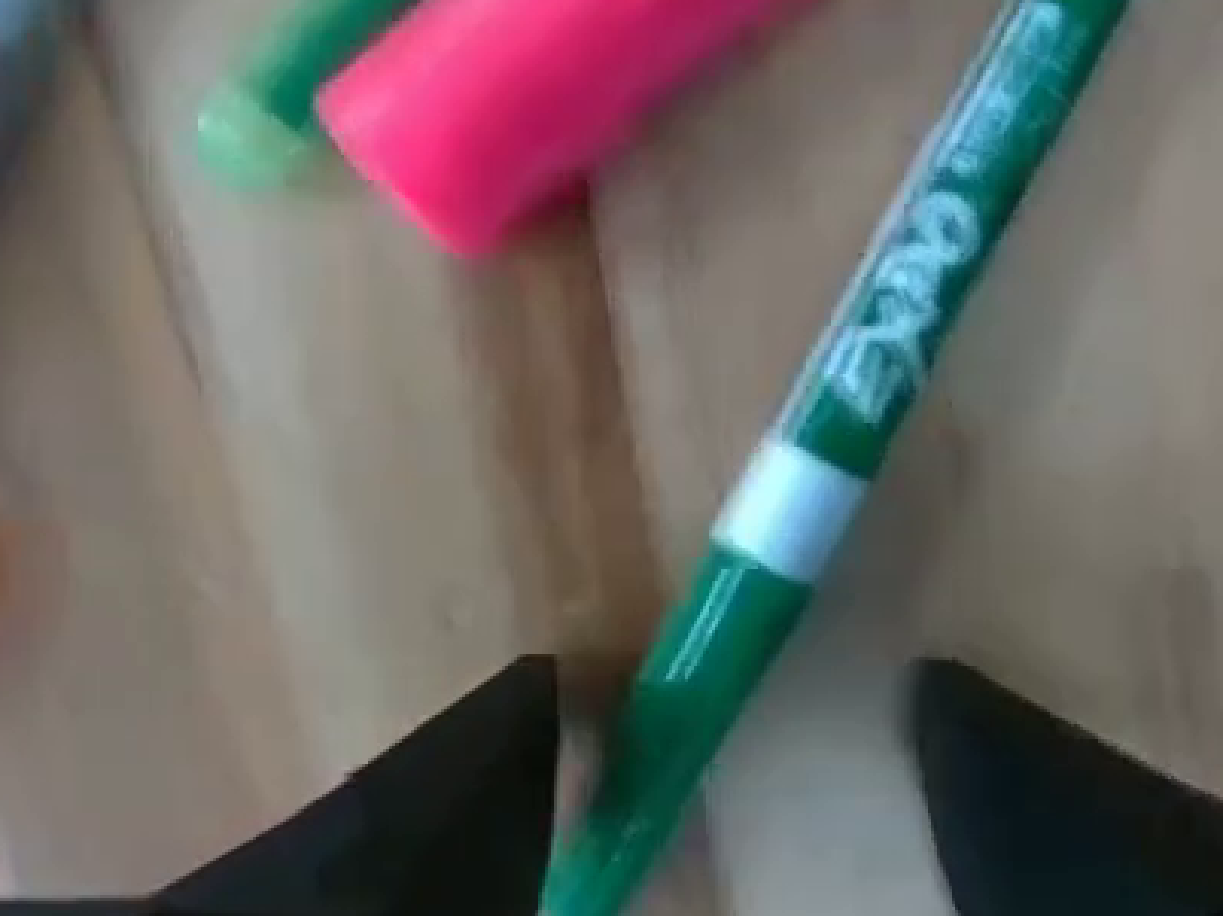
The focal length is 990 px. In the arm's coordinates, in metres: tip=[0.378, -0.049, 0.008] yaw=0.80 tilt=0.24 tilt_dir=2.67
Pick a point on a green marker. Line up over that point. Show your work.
Green marker: pixel (829, 488)
Going straight down, the gripper lands at: (759, 712)
Gap right in the image ~ 0.005 m
Gap up in the image ~ 0.026 m
Image right, in the arm's axes = (cos(yaw), sin(yaw)) = (cos(0.80), sin(0.80)) = (0.697, 0.717)
Image up, in the arm's axes = (-sin(yaw), cos(yaw)) = (-0.717, 0.697)
Move = gap right * image right + gap up * image up = 0.005 * (0.697, 0.717) + 0.026 * (-0.717, 0.697) = (-0.015, 0.022) m
Goal = tip + move = (0.378, -0.049) + (-0.015, 0.022) = (0.363, -0.027) m
Length of the move = sqrt((-0.015)**2 + 0.022**2) = 0.027 m
Lined up already (within 0.02 m)? 0.027 >= 0.02, so no
